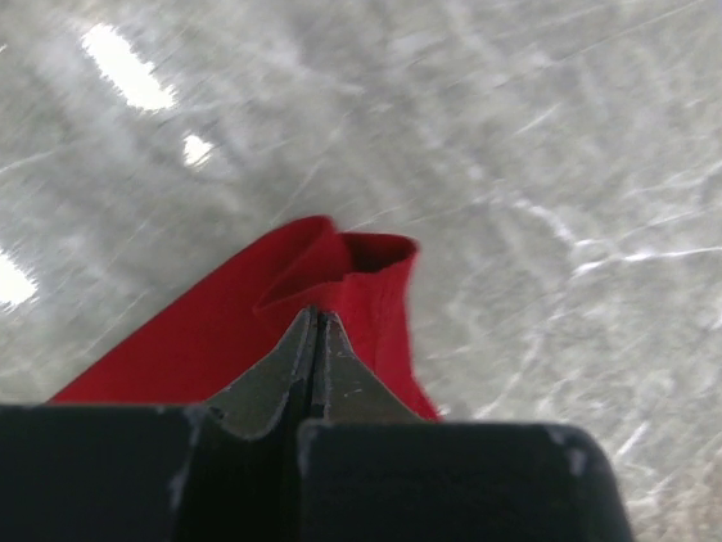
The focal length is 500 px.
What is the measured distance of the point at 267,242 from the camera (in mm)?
222

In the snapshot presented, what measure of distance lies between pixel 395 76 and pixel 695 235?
0.775 feet

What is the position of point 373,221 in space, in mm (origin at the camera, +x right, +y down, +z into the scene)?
(6, -24, 241)

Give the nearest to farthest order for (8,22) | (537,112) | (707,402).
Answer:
(8,22) < (537,112) < (707,402)

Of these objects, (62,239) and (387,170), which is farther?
(387,170)

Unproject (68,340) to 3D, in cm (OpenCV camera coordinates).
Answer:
(-12.0, 2.9, 20.1)

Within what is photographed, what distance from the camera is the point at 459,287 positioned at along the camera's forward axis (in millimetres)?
270

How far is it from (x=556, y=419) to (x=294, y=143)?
0.781ft

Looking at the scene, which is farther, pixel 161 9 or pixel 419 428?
pixel 161 9

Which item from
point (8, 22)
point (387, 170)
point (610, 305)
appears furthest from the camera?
point (610, 305)

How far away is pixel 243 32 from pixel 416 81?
81 mm

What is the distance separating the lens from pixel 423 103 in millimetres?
236

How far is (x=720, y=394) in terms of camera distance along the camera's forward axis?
38.5cm

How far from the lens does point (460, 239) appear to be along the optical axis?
0.263 m

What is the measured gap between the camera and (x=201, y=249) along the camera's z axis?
0.700 feet

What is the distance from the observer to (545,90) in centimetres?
26.1

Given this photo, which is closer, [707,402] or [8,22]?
[8,22]

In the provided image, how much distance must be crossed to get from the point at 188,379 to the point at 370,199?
4.59 inches

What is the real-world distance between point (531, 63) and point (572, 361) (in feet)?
0.583

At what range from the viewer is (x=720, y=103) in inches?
12.26

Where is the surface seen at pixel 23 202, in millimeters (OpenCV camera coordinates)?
(-128, -26, 183)

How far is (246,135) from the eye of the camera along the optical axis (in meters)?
0.209

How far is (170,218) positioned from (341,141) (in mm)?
82
